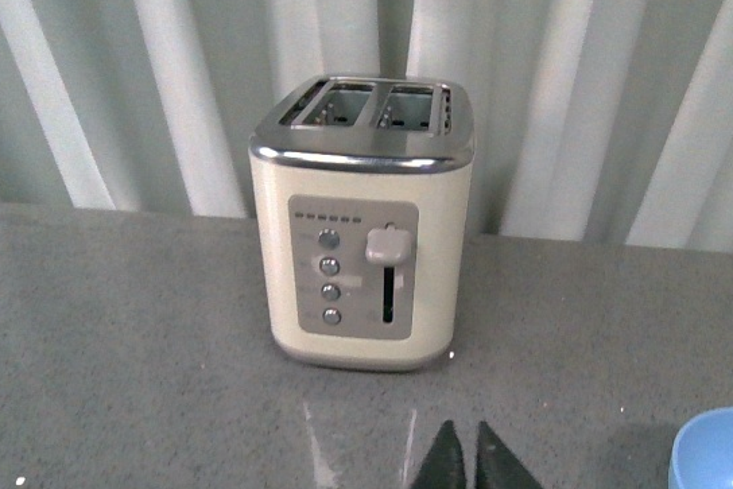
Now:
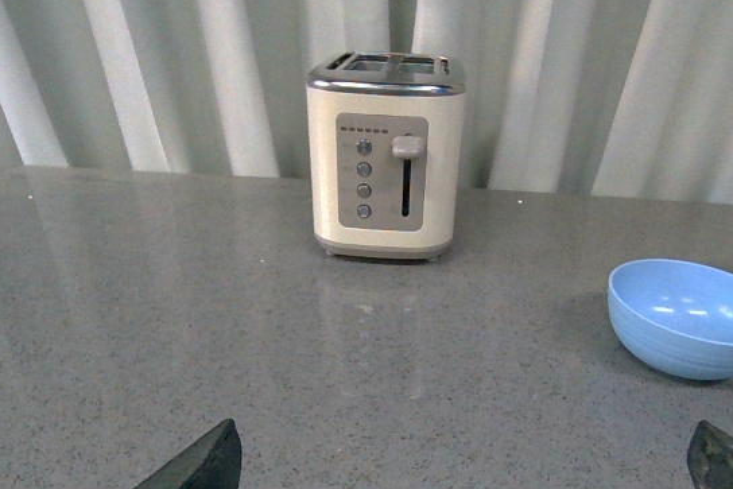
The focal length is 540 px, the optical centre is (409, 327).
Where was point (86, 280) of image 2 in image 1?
out of view
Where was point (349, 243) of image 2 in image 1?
[315, 351]
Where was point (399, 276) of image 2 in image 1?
[380, 396]
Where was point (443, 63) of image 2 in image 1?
[445, 96]
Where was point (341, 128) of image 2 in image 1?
[296, 214]
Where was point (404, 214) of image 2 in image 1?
[387, 321]
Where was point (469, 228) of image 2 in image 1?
[475, 303]
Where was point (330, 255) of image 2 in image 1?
[292, 359]
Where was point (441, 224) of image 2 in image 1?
[436, 330]
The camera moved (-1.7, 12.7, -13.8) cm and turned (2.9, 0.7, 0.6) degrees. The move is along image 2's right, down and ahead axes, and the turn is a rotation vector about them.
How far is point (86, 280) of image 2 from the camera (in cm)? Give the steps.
Same point in image 1: out of view, so can't triangulate
Depth by eye ≈ 52.3 cm
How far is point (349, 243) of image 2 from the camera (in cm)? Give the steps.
Same point in image 1: (315, 351)
Lens distortion: small
Corrected for the turn = (315, 351) rotated by (-2.9, -0.7, -0.6) degrees = (308, 380)
Shift in y = 380 − 243 = 137 px
Pixels from centre = 380 − 327 = 53 px
Depth = (focal length × move down − pixels from centre × move ahead) ÷ shift = (540 × 12.7 − 53 × (-13.8)) ÷ 137 = (6858 − (-731.4)) ÷ 137 = 7589.4 ÷ 137 = 55.4 cm
